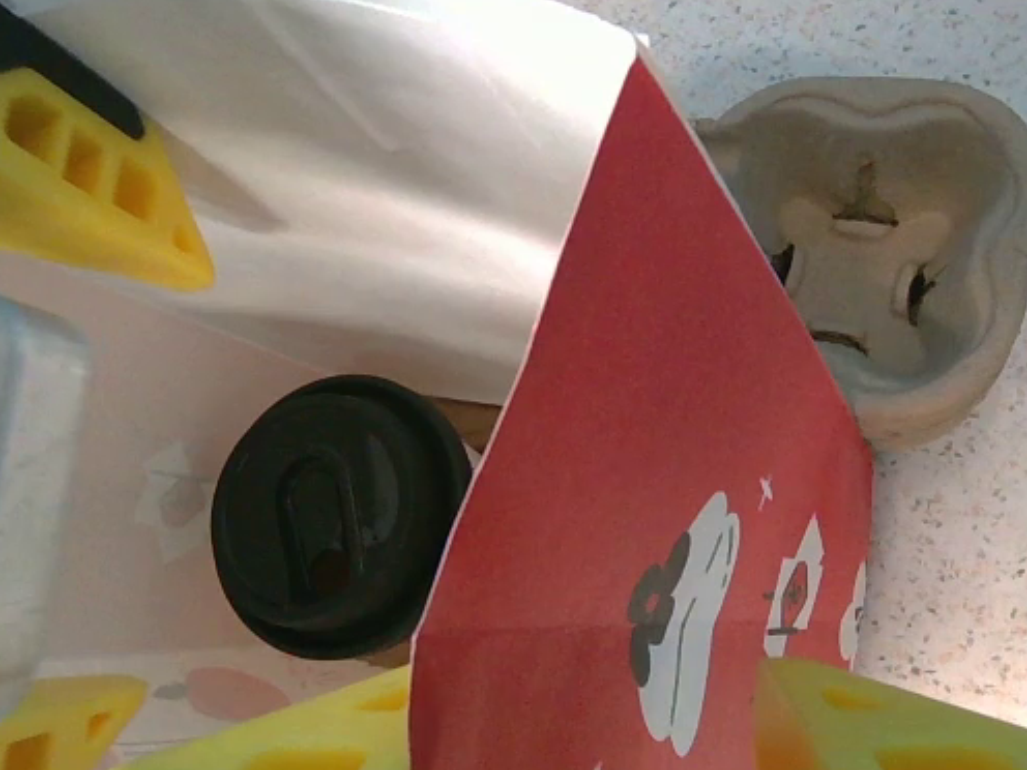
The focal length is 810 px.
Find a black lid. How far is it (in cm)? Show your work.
Pixel: (338, 512)
Endpoints: (281, 650), (380, 380)
Span in the image = √((380 − 281)² + (650 − 380)²) = 288 px
Real span ≈ 8.5 cm
Depth = focal length × real span / span in the image = 810 × 8.5 / 288 = 23.9 cm
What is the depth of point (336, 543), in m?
0.241
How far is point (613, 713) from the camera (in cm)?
10.3
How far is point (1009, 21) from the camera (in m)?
0.327
